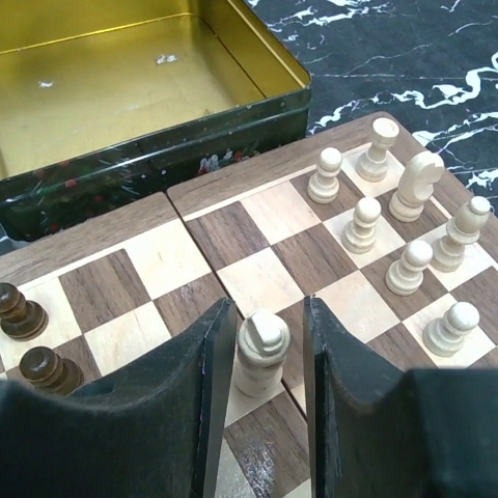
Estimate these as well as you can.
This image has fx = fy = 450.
### lateral delta fingertips to the pawn @ (x=22, y=315)
(A) right 9.2 centimeters
(B) left 9.2 centimeters
B

### Which is more near to the fingers, the gold tray @ (x=74, y=75) or the board @ (x=116, y=275)?
(A) the board
(B) the gold tray
A

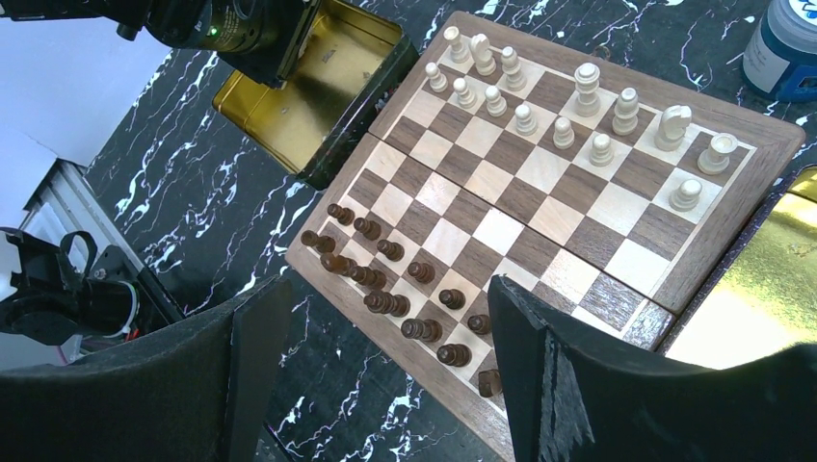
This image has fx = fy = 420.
### lateral delta fingertips to the board @ (x=494, y=204)
(A) left 7.6 centimeters
(B) right 7.6 centimeters
B

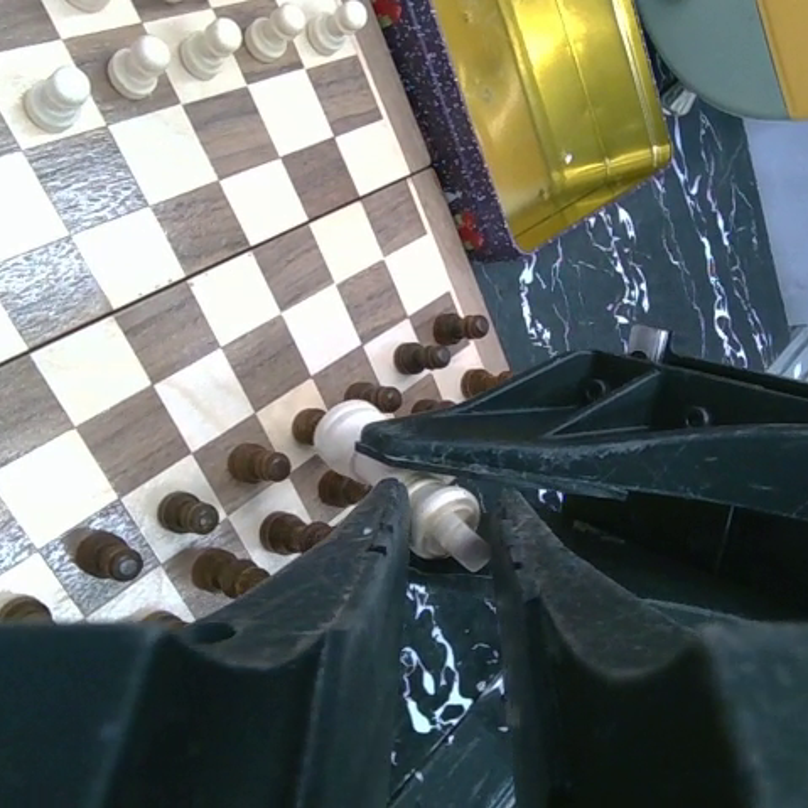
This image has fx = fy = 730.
### lateral delta fingertips to the board @ (x=58, y=316)
(A) left 13.3 centimeters
(B) right 13.3 centimeters
A

